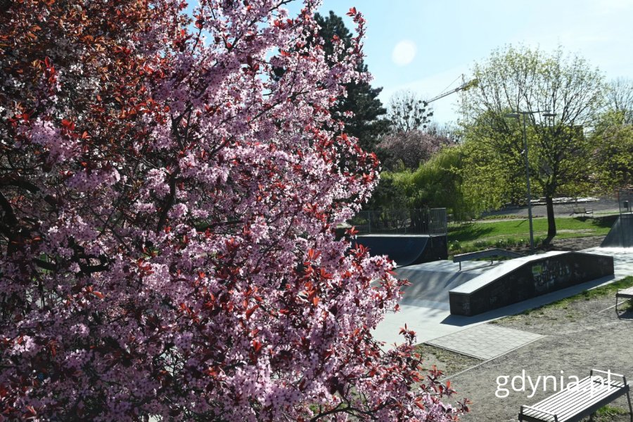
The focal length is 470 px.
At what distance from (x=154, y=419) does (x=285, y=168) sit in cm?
444

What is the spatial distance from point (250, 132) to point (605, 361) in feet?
25.0

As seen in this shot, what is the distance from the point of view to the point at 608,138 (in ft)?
84.0

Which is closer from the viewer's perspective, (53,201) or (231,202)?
(53,201)

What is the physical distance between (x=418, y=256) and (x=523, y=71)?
47.0 ft

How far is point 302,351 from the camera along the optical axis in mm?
3506

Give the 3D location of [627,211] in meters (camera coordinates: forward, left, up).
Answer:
(28.33, -18.69, 0.00)

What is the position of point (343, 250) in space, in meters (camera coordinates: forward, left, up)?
(4.75, -0.27, -0.40)

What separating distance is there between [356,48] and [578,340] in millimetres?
7751

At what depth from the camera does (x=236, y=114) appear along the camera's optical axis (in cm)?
511

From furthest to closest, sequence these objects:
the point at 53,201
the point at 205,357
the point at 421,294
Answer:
the point at 421,294
the point at 53,201
the point at 205,357

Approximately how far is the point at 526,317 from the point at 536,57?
20.2m

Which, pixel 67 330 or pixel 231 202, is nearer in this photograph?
pixel 67 330

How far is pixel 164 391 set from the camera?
3.67 meters

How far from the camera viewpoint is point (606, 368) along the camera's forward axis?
8047 mm

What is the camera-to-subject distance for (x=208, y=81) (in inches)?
173

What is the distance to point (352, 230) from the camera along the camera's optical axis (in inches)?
207

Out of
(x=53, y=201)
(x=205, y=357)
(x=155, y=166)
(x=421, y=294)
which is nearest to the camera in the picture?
(x=205, y=357)

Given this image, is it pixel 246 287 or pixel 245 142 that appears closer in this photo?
pixel 246 287

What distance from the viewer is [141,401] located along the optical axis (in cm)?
356

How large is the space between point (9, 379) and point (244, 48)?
134 inches

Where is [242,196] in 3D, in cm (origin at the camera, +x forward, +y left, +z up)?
(574, 90, 17)

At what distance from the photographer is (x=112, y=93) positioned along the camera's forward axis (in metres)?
4.82
